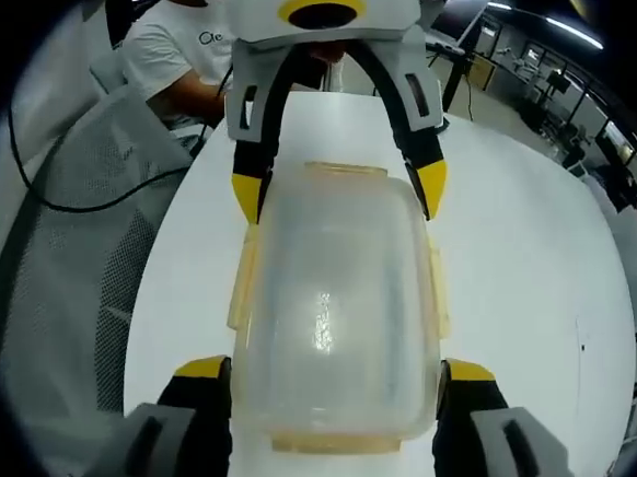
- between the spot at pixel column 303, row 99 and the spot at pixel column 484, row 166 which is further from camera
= spot at pixel column 303, row 99
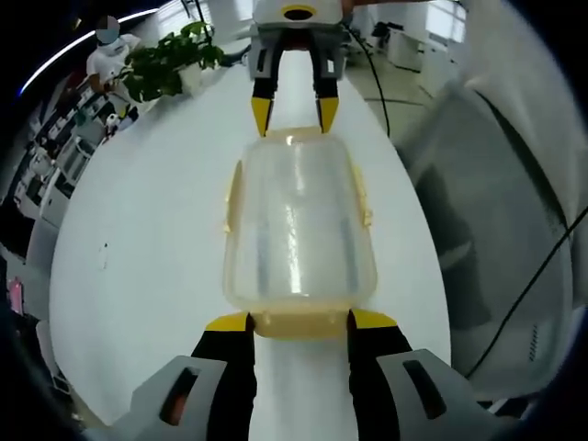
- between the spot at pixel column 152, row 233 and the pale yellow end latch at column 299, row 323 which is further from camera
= spot at pixel column 152, row 233
